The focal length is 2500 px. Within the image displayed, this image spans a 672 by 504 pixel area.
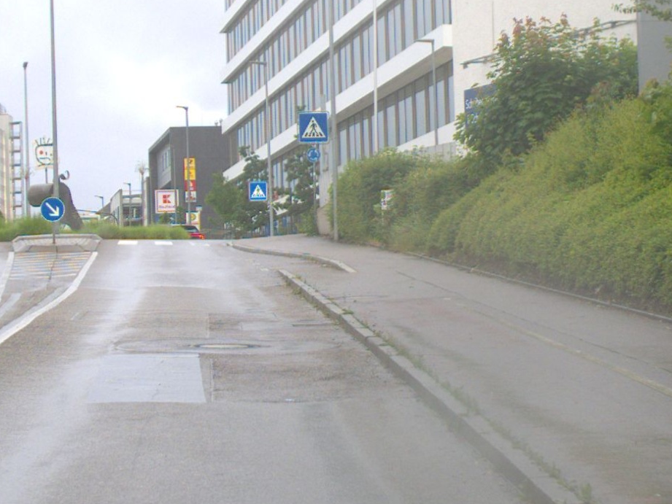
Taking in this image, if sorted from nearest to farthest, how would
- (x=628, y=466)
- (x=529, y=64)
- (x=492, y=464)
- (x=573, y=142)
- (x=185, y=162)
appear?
(x=628, y=466) → (x=492, y=464) → (x=573, y=142) → (x=529, y=64) → (x=185, y=162)

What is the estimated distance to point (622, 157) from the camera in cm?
3367

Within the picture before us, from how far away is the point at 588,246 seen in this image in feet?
98.5

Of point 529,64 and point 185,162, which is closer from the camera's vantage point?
point 529,64

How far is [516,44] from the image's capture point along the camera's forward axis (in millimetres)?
55641

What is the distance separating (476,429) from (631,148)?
1880cm

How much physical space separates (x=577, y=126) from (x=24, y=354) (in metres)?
15.9

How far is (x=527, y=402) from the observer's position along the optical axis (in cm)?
1515

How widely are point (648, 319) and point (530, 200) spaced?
14303 millimetres

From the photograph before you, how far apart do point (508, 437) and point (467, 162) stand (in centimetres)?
3560

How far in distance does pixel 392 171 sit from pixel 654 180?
2925 cm

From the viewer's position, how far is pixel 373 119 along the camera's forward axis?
63.9m

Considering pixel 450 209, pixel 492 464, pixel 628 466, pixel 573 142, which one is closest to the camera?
pixel 628 466

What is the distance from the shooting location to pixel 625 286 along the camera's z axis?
26924 millimetres

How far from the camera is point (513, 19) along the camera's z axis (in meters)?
55.7

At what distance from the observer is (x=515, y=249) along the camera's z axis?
3744 centimetres

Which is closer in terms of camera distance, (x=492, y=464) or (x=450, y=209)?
(x=492, y=464)

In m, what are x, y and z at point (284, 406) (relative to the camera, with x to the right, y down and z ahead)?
(-0.35, 1.03, 16.82)

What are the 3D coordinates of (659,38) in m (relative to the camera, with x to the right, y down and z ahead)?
(5.90, -3.87, 45.78)

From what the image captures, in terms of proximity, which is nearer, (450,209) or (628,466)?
(628,466)

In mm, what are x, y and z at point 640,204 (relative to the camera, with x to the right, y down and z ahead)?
(3343, -520, 27625)

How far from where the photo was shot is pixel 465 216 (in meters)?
45.1

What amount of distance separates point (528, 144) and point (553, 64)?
5.15ft
